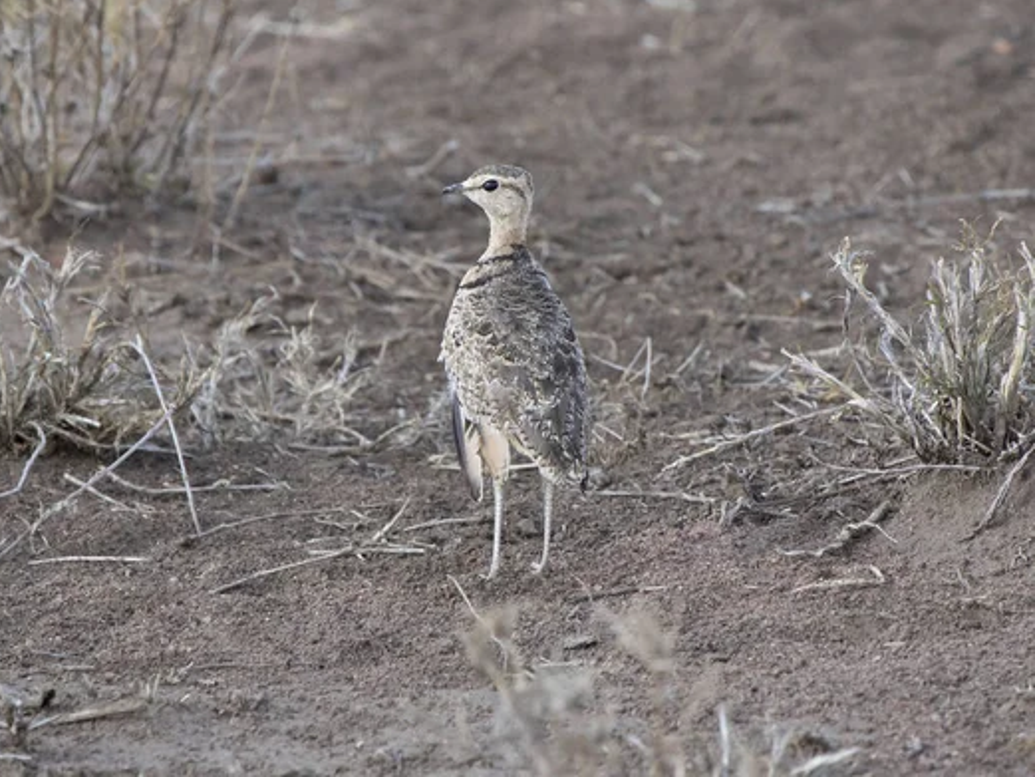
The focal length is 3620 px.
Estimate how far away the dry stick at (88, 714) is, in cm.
940.6
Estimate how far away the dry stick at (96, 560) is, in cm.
1130.9
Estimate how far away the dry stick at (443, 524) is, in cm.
1177.3
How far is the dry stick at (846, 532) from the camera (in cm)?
1096.9
